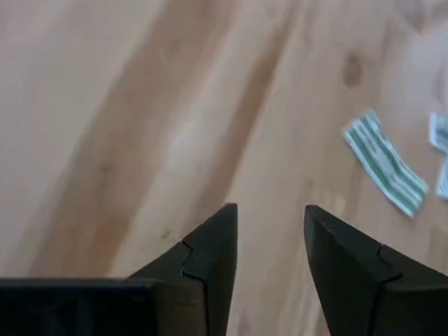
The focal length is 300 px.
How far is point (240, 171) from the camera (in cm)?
19.5
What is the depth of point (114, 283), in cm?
3.5
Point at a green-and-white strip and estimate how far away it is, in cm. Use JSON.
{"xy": [403, 187], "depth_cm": 25.6}
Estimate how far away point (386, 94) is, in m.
0.272
